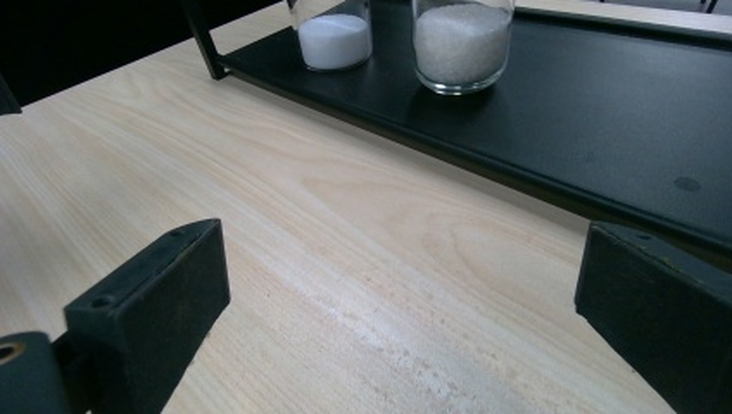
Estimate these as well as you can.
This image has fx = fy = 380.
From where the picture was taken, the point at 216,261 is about 8 centimeters away.
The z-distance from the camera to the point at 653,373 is 7 centimeters.
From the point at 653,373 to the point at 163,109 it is 33 centimeters.
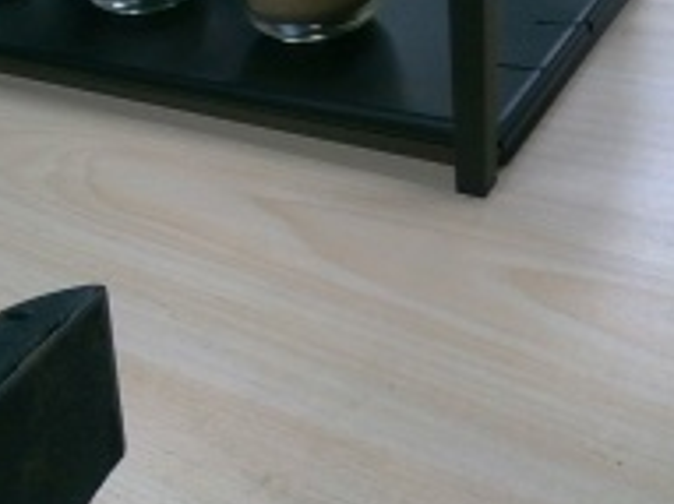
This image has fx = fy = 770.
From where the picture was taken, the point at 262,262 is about 22 centimeters away.
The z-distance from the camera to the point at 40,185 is 27 centimeters.
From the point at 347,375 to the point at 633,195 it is 11 centimeters.
